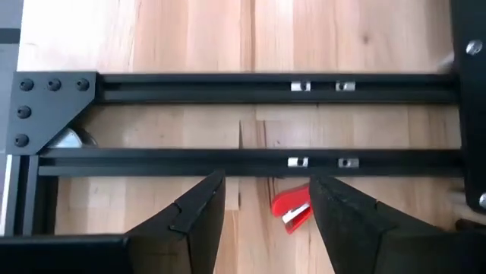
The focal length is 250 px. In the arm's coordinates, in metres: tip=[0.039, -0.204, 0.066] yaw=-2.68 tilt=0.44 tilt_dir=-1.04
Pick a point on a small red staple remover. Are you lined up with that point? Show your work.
Small red staple remover: pixel (291, 208)
Going straight down, the gripper lands at: (266, 170)
Offset right in the image ≈ 0.019 m
Offset up in the image ≈ -0.027 m
Image right, in the arm's axes = (cos(yaw), sin(yaw)) = (cos(-2.68), sin(-2.68)) = (-0.895, -0.445)
Image up, in the arm's axes = (-sin(yaw), cos(yaw)) = (0.445, -0.895)
Move = offset right × image right + offset up × image up = 0.019 × (-0.895, -0.445) + (-0.027) × (0.445, -0.895) = (-0.029, 0.016) m
Target = tip + move = (0.039, -0.204) + (-0.029, 0.016) = (0.010, -0.188) m
Length of the move = √((-0.029)² + 0.016²) = 0.033 m
Lined up (within 0.02 m)? 0.033 ≥ 0.02, so no
